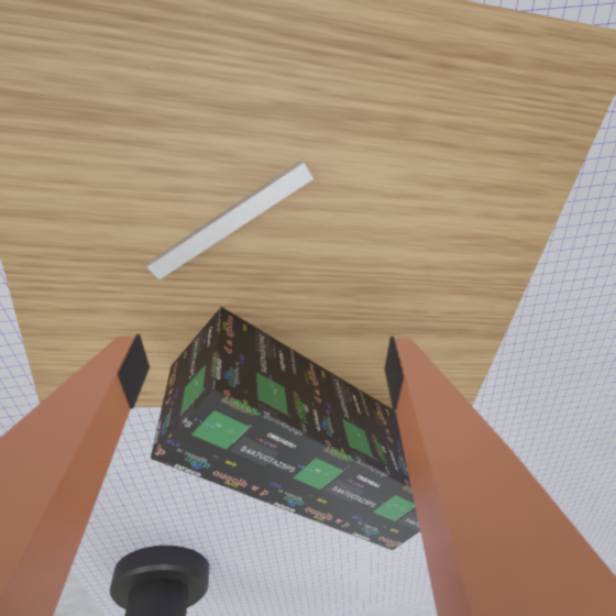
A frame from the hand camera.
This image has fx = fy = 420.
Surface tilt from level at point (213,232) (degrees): 1°
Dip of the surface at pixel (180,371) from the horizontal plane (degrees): 90°
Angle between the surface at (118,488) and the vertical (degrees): 90°
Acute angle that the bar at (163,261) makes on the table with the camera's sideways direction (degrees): 31°
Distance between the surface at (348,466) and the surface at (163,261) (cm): 15.7 centimeters
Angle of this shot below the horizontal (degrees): 57°
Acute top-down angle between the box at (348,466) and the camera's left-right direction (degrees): 41°
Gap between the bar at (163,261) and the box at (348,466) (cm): 3.8 centimeters
